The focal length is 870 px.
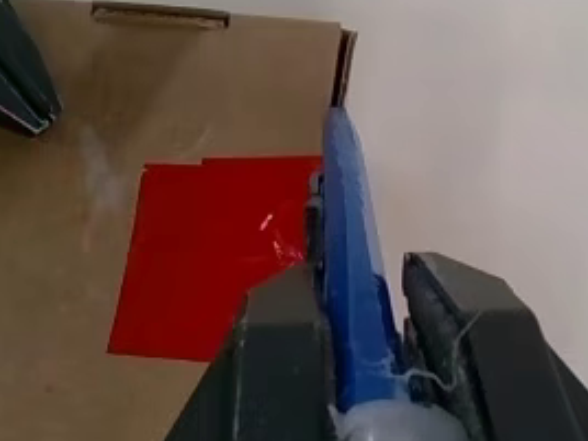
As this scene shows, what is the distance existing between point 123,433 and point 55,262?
40 mm

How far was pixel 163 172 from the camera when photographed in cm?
19.0

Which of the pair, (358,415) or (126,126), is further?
(126,126)

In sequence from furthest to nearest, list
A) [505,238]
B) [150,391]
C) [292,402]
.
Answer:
[505,238]
[150,391]
[292,402]

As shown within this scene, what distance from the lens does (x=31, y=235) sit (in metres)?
0.18

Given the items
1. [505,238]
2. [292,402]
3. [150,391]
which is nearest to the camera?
[292,402]

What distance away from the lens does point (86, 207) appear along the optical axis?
188 millimetres

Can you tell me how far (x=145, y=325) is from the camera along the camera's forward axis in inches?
6.93

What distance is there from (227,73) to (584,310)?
0.12m

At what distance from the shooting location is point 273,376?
0.229ft

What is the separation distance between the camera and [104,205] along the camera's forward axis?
188 millimetres

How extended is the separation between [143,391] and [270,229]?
4.2 centimetres

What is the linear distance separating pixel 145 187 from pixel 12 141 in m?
0.03

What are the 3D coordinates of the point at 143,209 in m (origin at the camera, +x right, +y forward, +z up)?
(-0.032, 0.187, 0.002)

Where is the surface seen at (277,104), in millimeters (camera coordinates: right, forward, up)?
(-4, 197, 26)

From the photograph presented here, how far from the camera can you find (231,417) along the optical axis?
0.219 ft

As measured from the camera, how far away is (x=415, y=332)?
0.09 metres

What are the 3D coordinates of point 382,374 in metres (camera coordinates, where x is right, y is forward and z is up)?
(0.008, 0.074, -0.013)

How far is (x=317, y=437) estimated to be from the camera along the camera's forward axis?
0.06 metres

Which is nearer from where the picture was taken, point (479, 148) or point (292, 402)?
point (292, 402)

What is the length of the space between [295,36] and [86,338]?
0.09 metres

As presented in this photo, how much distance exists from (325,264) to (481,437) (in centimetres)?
3.2
